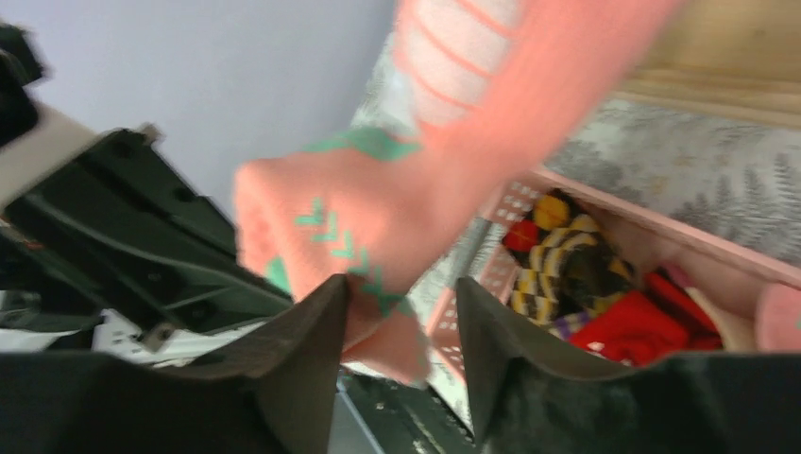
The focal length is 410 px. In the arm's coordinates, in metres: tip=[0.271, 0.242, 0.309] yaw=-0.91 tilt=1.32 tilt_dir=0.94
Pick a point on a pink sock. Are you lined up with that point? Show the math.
Pink sock: at (378, 218)
Spot straight below the gripper: (402, 281)
Error right in the image ≈ 0.006 m, after correcting for the viewing angle (in raw pixels, the point is left of the landing spot)
Error up in the image ≈ 0.019 m
Image right, in the arm's axes = (cos(yaw), sin(yaw)) = (cos(-0.91), sin(-0.91)) = (0.614, -0.790)
Image up, in the arm's axes = (-sin(yaw), cos(yaw)) = (0.790, 0.614)
Move = error right · image right + error up · image up = 0.006 · (0.614, -0.790) + 0.019 · (0.790, 0.614) = (0.019, 0.007) m
Goal = tip + move = (0.271, 0.242) + (0.019, 0.007) = (0.290, 0.249) m
Length of the move = √(0.019² + 0.007²) = 0.02025 m
Lined up (within 0.02 m)? 0.02025 ≥ 0.02, so no
